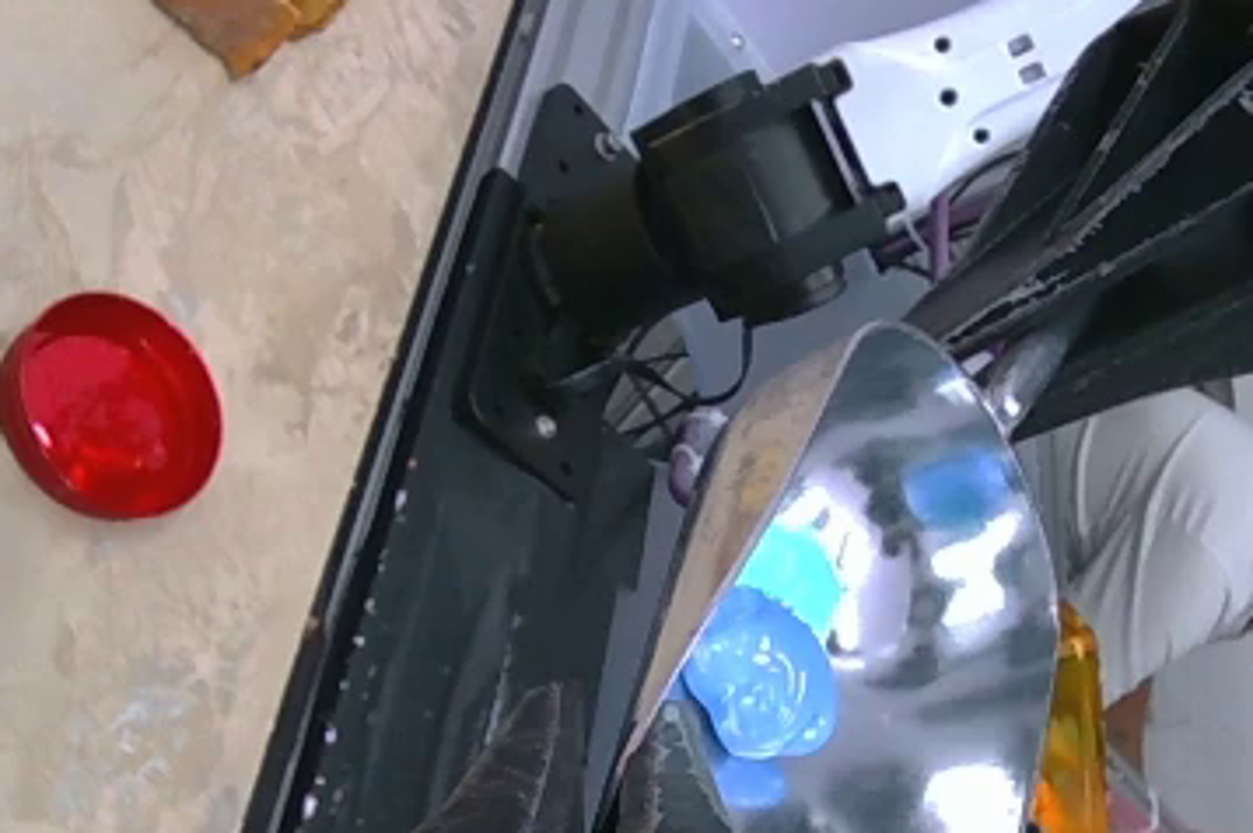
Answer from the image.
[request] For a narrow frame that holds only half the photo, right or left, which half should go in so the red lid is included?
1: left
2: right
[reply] 1
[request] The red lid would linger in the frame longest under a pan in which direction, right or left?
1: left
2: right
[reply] 1
